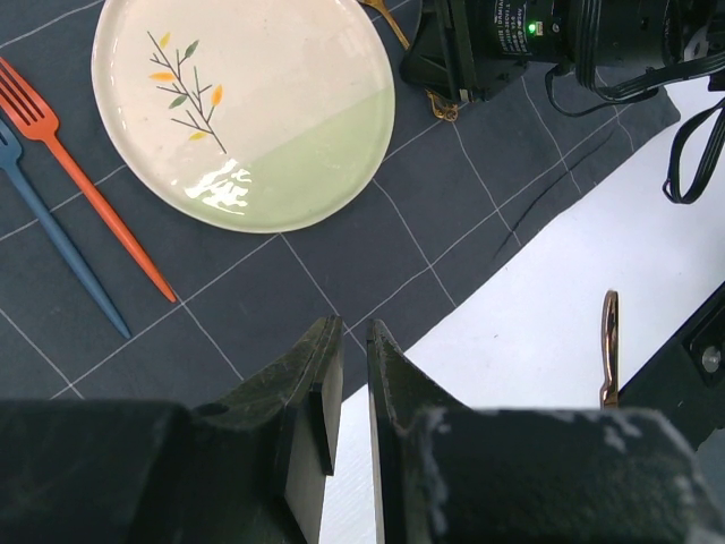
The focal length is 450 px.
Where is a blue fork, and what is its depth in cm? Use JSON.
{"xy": [11, 150], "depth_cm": 27.6}
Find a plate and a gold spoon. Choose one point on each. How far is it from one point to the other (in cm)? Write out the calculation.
Plate: at (250, 110), depth ~ 32.1 cm
Gold spoon: at (444, 113), depth ~ 37.7 cm
Offset in the image plane ~ 15.1 cm
Depth offset = 37.7 - 32.1 = 5.6 cm
Distance = sqrt(offset in the image plane**2 + depth offset**2) = sqrt(15.1**2 + 5.6**2) = 16.1 cm
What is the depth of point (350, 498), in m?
0.365
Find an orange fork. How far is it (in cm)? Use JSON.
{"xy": [31, 113], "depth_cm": 27.9}
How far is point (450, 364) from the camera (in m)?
0.392
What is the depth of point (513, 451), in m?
0.031
